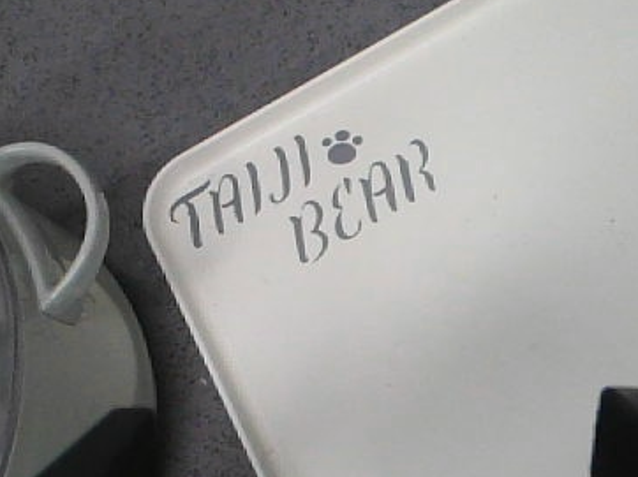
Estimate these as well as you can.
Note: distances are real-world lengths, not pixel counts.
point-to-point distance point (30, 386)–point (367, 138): 21.7 cm
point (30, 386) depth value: 30.4 cm
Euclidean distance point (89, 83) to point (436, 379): 26.6 cm
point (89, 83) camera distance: 51.1 cm
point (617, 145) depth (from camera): 41.7 cm
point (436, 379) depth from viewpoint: 39.9 cm
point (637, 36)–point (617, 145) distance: 6.2 cm
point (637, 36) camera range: 43.4 cm
